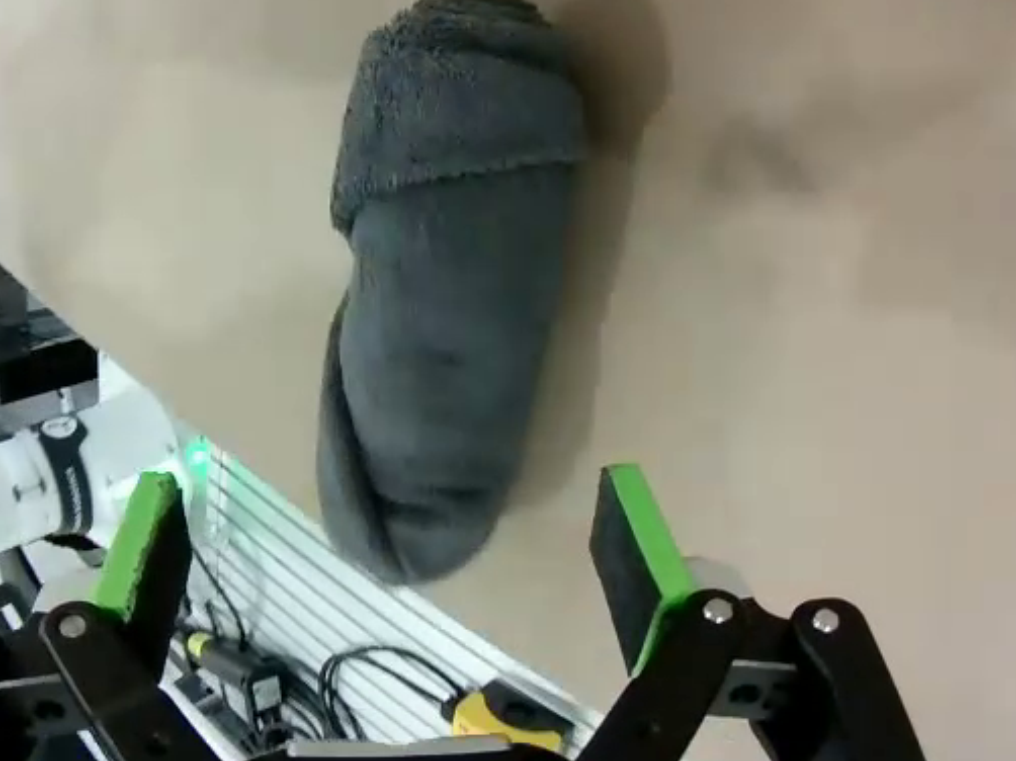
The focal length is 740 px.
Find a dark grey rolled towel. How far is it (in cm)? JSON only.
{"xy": [446, 280], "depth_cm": 21.4}
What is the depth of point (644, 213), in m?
0.239
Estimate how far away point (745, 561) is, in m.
0.230
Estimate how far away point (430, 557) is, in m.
0.248
